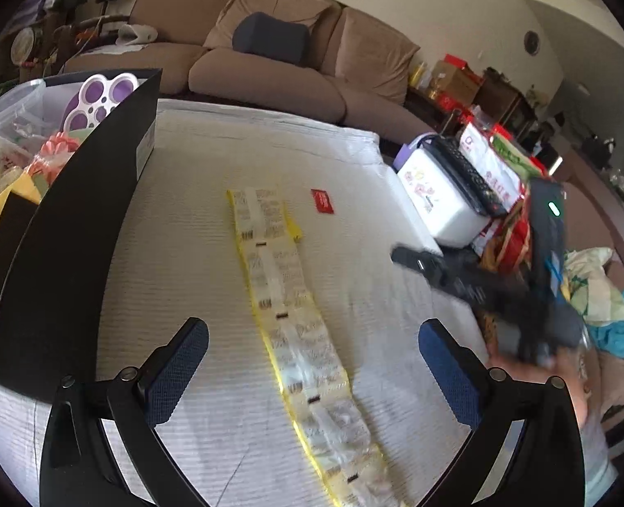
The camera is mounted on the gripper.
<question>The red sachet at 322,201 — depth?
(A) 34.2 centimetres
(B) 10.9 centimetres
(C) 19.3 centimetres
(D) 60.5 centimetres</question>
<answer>A</answer>
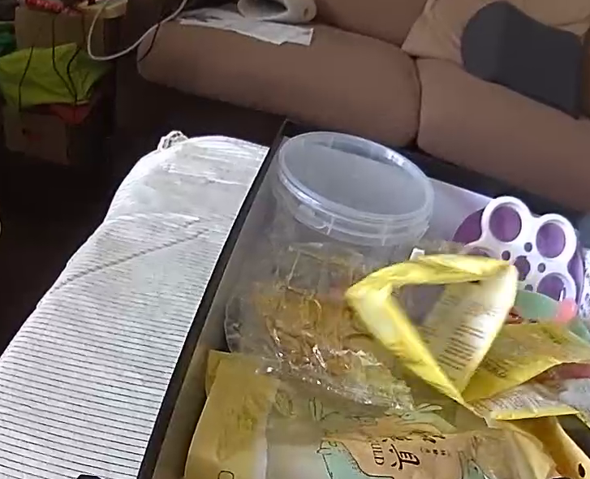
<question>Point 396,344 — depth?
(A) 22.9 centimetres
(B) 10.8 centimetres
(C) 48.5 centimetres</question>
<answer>A</answer>
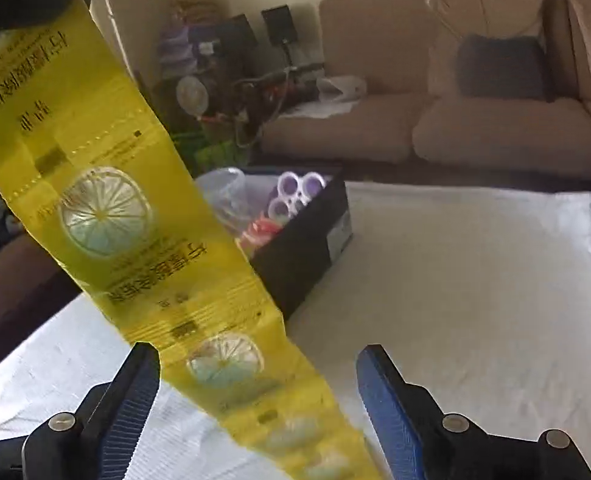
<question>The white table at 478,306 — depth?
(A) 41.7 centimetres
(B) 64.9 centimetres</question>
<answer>A</answer>
